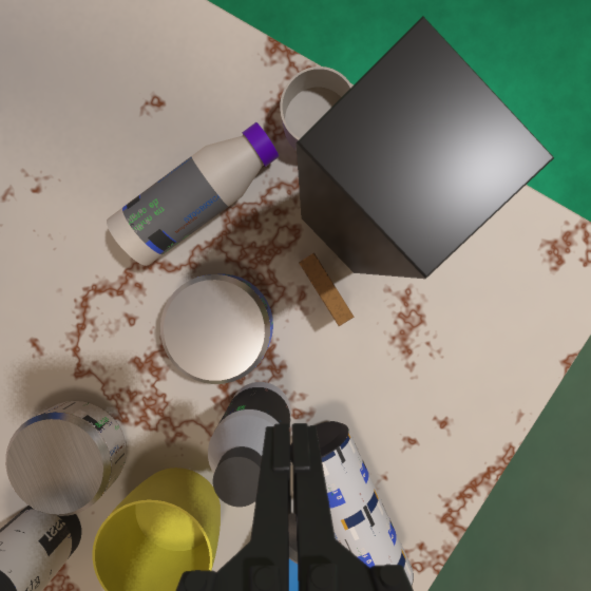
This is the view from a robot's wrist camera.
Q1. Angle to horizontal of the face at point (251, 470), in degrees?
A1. Around 1°.

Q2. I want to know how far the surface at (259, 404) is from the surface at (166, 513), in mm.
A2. Around 155 millimeters.

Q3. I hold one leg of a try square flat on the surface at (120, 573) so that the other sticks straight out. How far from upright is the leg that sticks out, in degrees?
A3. Around 87°.

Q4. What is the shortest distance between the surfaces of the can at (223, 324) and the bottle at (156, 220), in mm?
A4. Around 29 millimeters.

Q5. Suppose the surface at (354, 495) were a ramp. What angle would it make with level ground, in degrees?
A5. Around 26°.

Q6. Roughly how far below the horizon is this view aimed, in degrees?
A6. Around 86°.

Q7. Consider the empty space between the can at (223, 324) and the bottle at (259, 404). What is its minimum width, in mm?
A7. Around 13 millimeters.

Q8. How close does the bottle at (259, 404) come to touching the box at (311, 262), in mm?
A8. Around 75 millimeters.

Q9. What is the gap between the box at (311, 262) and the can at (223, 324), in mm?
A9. Around 39 millimeters.

